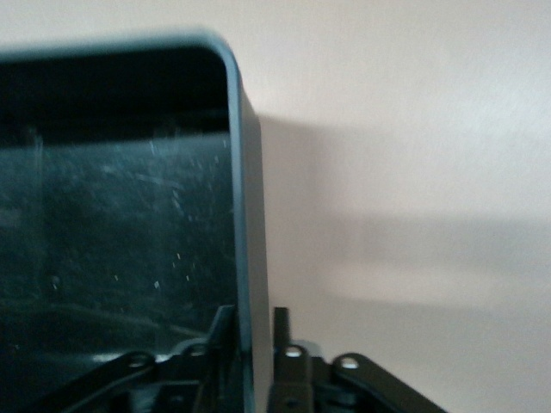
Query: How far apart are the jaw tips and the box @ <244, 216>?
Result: 7.4 centimetres
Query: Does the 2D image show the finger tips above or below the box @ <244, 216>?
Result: below
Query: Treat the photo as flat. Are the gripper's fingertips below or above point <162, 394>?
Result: above
